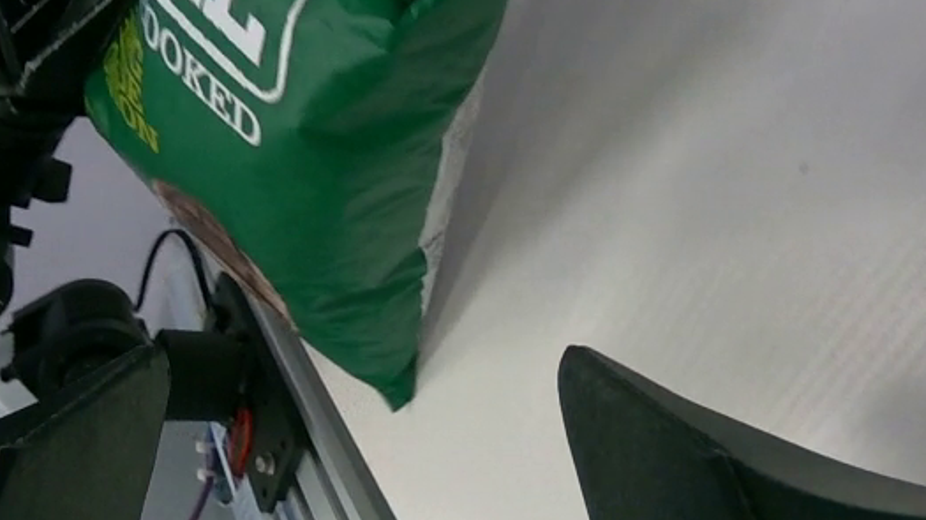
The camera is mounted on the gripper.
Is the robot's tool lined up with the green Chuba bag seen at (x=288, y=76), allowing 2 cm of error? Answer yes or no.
No.
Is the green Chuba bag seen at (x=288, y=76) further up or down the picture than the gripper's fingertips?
Up.
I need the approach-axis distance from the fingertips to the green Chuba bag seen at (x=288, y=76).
~7.1 cm.
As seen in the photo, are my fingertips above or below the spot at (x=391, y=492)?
Above.
